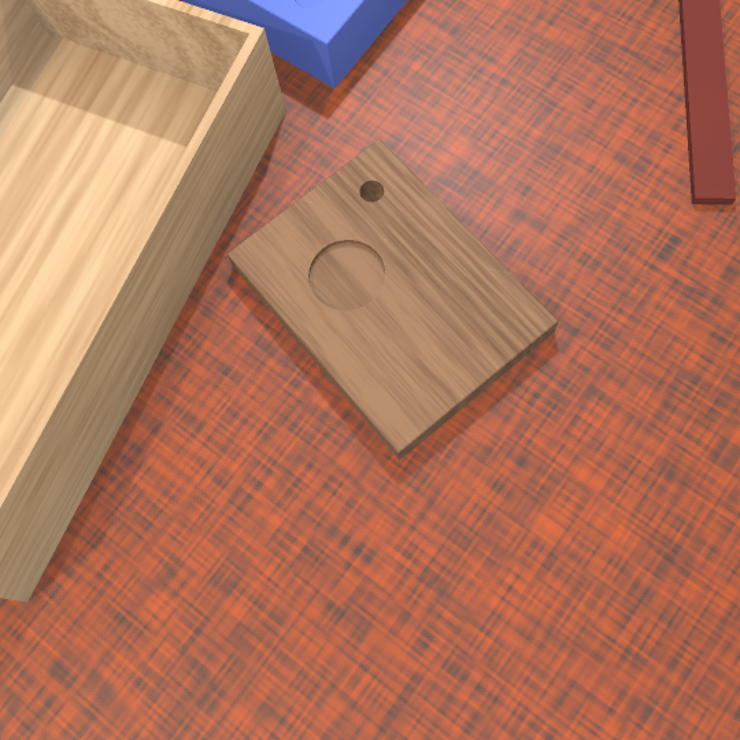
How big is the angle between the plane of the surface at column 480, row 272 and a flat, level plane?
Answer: Roughly 0°.
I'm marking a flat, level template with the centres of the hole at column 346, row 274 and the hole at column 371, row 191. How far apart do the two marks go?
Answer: Roughly 4.3 cm.
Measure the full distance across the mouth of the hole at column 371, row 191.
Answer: Roughly 1.1 cm.
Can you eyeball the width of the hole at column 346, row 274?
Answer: Roughly 3.4 cm.
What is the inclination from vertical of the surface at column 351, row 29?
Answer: Roughly 0°.
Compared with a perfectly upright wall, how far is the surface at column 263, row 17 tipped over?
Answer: Roughly 1°.
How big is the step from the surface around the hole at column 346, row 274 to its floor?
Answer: Roughly 0.3 cm.
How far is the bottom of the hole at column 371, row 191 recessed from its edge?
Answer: Roughly 1.2 cm.
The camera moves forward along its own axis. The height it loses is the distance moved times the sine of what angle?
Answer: Roughly 71°.
